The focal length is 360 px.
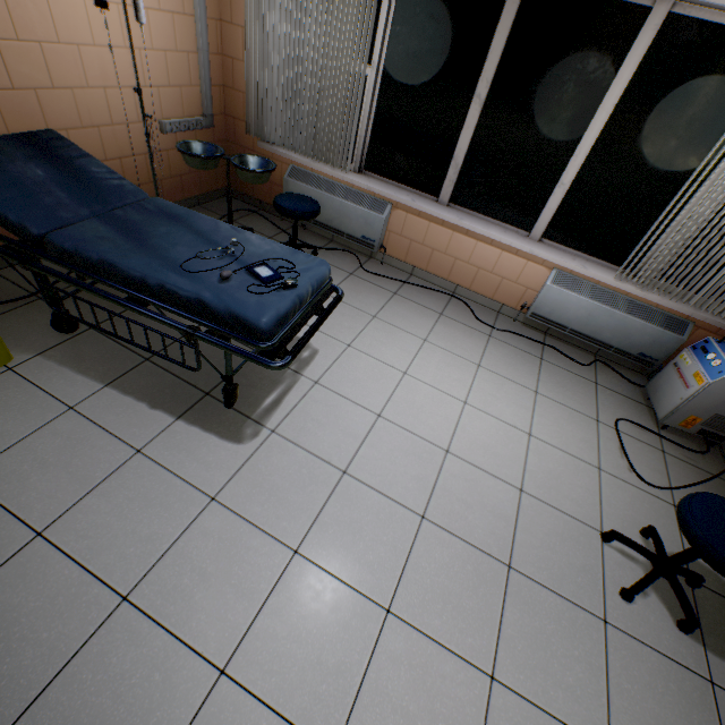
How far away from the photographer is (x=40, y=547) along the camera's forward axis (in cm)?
156

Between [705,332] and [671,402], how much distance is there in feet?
2.66

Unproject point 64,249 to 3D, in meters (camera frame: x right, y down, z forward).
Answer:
(-1.46, -0.55, 1.77)

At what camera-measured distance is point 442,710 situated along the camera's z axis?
1446mm

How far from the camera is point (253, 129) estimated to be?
3.70m

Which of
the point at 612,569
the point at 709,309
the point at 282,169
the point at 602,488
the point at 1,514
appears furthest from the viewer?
the point at 282,169

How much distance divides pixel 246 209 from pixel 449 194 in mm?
2362

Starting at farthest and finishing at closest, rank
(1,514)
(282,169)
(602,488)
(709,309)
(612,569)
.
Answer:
(282,169) > (709,309) > (602,488) > (612,569) > (1,514)

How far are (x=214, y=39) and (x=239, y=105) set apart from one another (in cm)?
53

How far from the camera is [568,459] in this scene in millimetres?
2527

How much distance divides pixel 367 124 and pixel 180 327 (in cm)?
285

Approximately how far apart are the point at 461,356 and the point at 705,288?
1.94 meters

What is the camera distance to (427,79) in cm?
310

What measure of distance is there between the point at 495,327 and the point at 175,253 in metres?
2.81

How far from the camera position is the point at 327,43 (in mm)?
3020

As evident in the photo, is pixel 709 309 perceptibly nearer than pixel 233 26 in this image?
Yes

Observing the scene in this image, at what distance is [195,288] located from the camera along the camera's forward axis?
171 centimetres

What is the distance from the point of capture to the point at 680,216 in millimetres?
2639

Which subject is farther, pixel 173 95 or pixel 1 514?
pixel 173 95

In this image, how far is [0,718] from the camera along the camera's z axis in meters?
1.21

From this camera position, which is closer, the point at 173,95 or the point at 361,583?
the point at 361,583

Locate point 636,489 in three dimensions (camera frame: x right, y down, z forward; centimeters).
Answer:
(185, 86, 246)

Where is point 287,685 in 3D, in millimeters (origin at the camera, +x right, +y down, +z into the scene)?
(-292, 1254, 1405)
